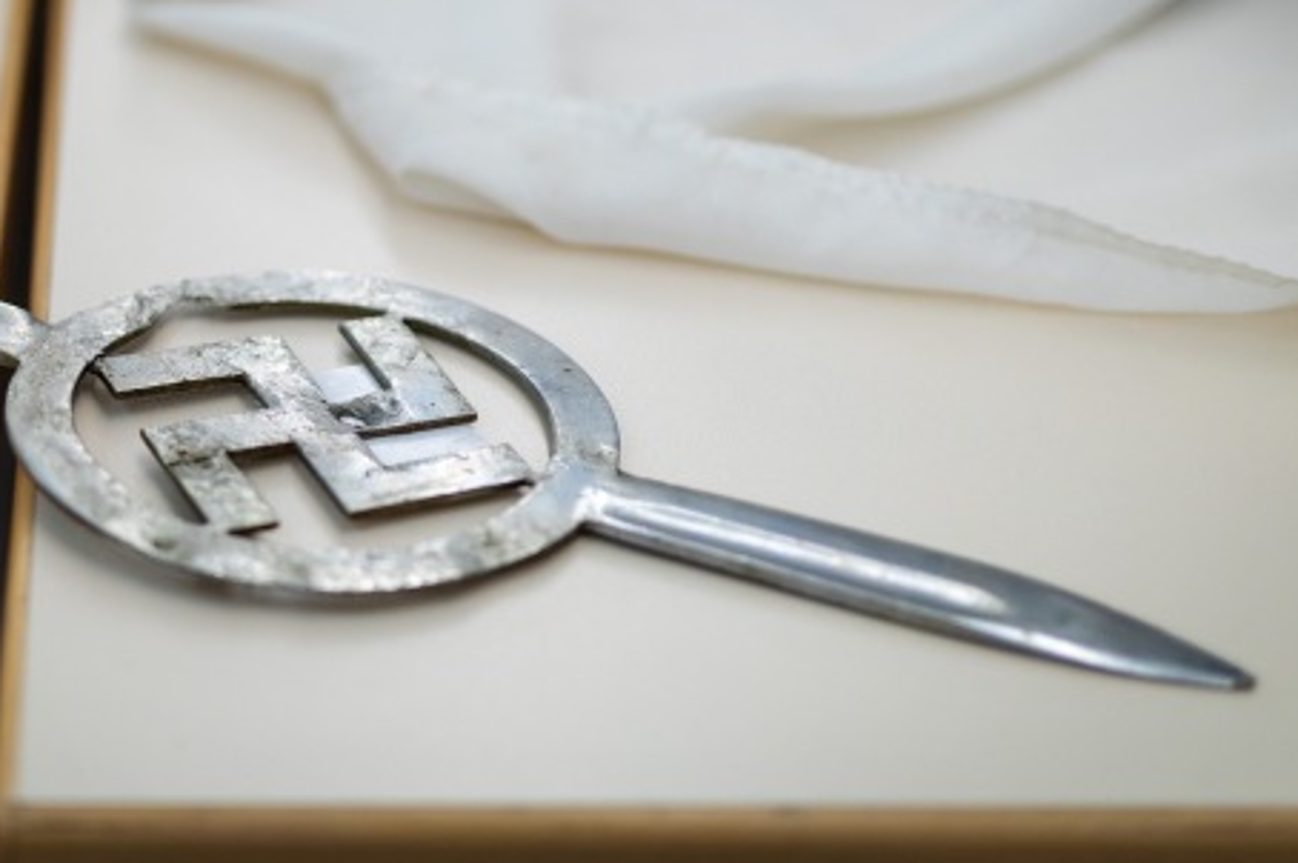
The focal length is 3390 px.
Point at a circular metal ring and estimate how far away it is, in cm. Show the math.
Position in the image: (270, 552)
Edges: (7, 421), (613, 455)
Size in pixels = sqrt((613 - 7)^2 + (455 - 421)^2) = 607 px
Real size ≈ 15.7 cm
Distance from the camera = focal length * real size / size in pixels = 3390 * 15.7 / 607 = 87.7 cm
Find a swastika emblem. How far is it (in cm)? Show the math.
Position in the image: (310, 424)
Edges: (98, 372), (521, 458)
Size in pixels = sqrt((521 - 98)^2 + (458 - 372)^2) = 432 px
Real size ≈ 11.4 cm
Distance from the camera = focal length * real size / size in pixels = 3390 * 11.4 / 432 = 89.5 cm
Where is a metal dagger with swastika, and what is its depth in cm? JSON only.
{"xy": [330, 427], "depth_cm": 89.4}
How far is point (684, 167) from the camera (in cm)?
100.6
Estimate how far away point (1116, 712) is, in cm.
82.9
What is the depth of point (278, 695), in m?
0.816
